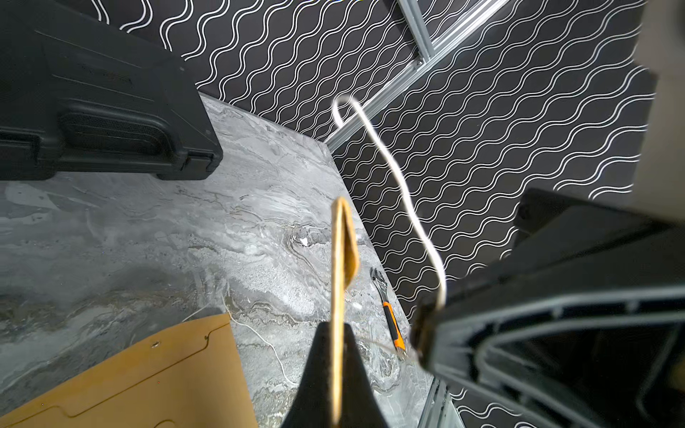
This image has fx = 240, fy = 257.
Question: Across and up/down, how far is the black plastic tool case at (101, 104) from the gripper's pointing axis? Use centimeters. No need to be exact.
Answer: left 23 cm, then up 6 cm

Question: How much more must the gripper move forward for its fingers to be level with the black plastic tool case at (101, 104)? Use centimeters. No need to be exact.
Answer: about 19 cm

